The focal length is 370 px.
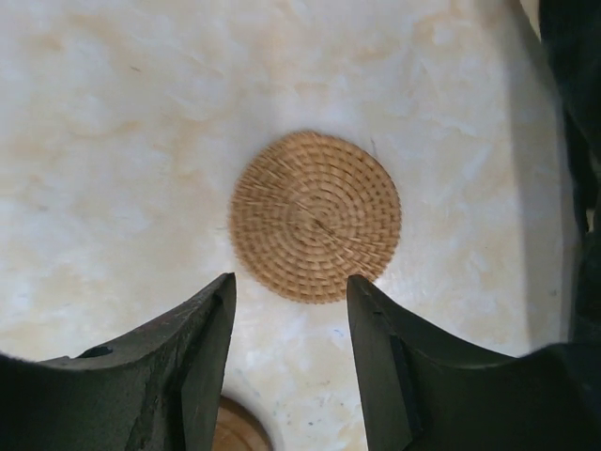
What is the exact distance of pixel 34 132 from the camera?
7.87 inches

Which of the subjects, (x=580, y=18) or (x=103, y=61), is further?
(x=103, y=61)

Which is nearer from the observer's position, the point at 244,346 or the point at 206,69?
the point at 206,69

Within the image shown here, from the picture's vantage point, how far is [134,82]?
198 millimetres

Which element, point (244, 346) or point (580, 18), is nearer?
point (580, 18)

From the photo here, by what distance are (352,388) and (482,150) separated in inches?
6.57

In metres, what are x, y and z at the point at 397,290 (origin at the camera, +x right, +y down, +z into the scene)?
(0.060, 0.038, 0.226)

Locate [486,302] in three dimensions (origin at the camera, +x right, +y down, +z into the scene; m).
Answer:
(0.118, 0.046, 0.231)

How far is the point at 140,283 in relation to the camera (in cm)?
21.7

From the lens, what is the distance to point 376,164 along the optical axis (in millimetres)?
211

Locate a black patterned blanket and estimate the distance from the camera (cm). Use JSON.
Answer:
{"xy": [582, 141], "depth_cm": 20.4}

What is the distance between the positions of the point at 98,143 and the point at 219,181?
7.0 centimetres

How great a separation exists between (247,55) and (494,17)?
0.139 m

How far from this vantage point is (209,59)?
199 millimetres

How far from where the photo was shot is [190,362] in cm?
8.4

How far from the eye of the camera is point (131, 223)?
0.211m

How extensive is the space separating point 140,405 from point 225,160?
0.542 feet

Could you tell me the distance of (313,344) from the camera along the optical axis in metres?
0.229
